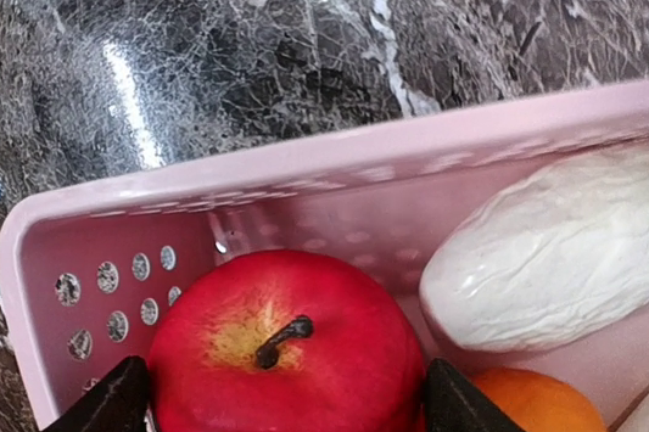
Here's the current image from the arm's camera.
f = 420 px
**Say the move that gets the fingers lined up with the red apple.**
Right: 0.0 cm, up: 1.6 cm

**My fingers vs the stem: how far apart, left to right?**
Right: 0.3 cm

**Up or down in the image to point at the stem?**
Up

